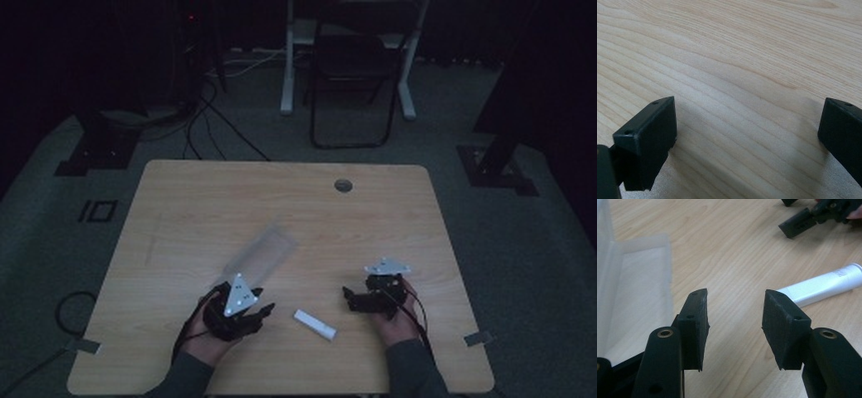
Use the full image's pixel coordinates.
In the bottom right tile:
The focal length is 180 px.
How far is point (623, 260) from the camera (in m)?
0.249
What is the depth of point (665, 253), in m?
0.249
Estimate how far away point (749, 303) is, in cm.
19.2
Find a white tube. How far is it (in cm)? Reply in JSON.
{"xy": [822, 285], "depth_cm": 17.3}
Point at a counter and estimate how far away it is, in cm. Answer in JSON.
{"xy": [743, 249], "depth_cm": 24.0}
